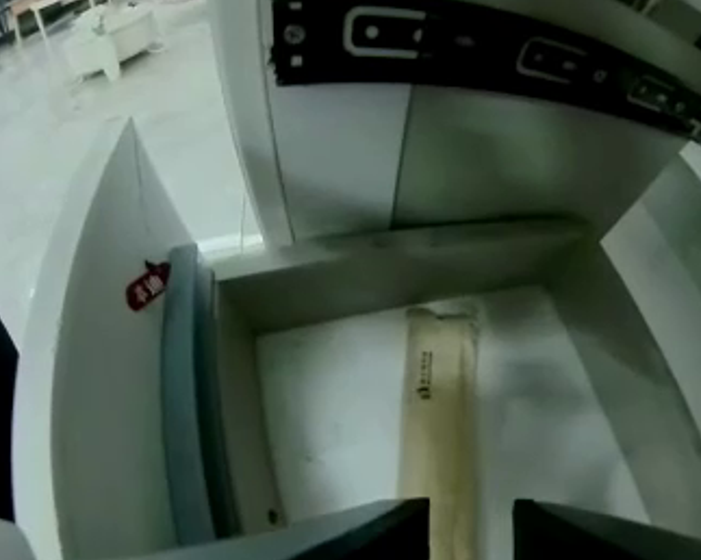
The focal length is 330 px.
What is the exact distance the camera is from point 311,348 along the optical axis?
0.194 meters

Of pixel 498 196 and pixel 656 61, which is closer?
pixel 656 61

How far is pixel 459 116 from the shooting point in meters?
0.123

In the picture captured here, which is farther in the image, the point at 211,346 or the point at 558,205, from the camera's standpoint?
the point at 558,205

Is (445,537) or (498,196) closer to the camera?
(445,537)

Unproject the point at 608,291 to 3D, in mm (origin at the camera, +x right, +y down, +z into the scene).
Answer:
(154, 2, 160)

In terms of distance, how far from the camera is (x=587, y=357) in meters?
0.172

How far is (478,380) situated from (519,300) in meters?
0.068

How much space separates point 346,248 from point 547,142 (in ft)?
0.359

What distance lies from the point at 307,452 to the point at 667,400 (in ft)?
0.663

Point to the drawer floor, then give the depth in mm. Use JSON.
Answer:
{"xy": [554, 413], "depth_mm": 160}

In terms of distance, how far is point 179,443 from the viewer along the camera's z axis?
0.318 feet

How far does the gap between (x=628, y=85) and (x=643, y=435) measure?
190mm

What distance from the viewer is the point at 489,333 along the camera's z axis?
7.59 inches

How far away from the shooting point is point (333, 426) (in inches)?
6.67

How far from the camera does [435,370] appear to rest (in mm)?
173

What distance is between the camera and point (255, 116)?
121 mm

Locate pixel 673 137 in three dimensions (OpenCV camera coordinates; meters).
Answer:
(0.165, -0.090, 0.121)
